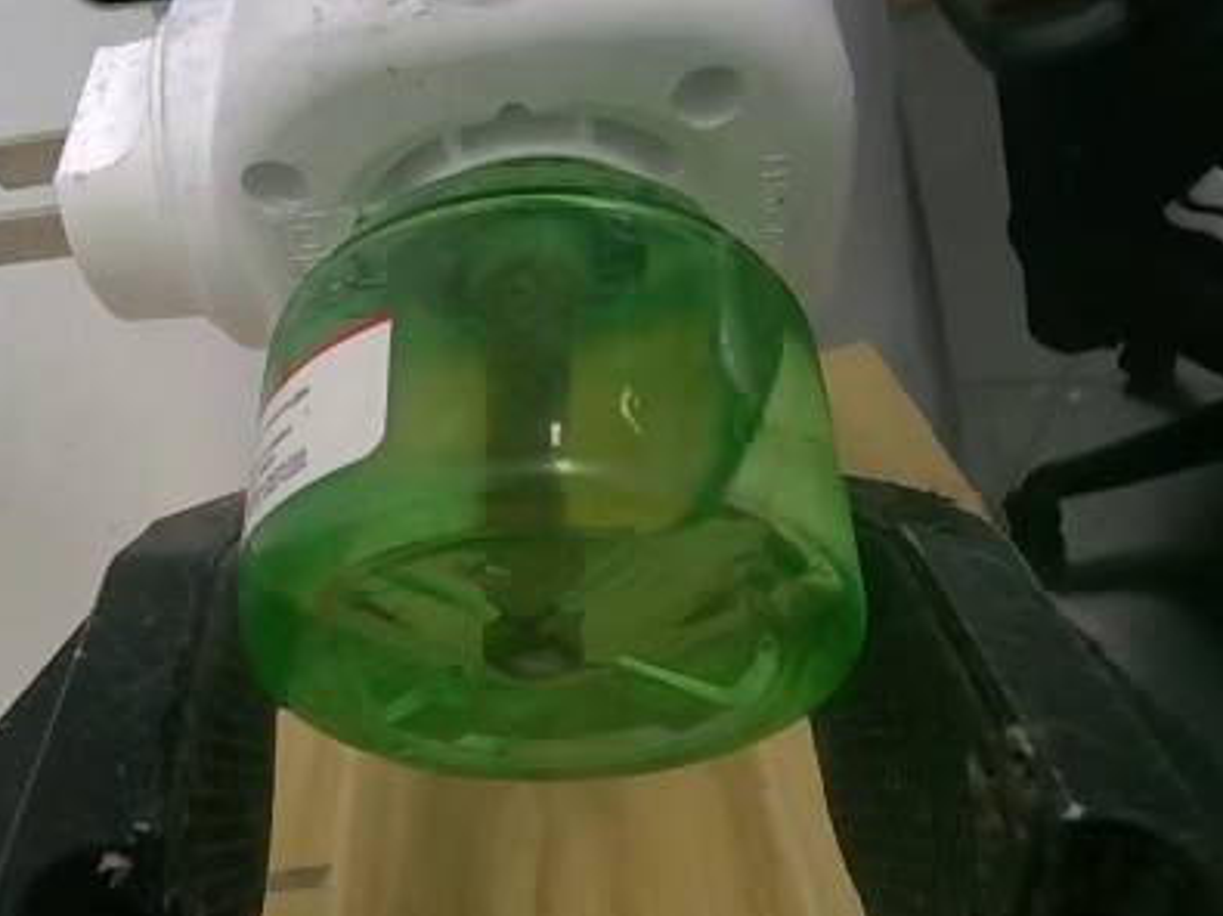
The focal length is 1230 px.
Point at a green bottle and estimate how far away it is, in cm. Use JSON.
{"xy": [549, 549], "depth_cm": 7.2}
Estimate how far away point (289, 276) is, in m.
0.106
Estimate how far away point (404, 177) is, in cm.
9.7
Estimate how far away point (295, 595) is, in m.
0.075
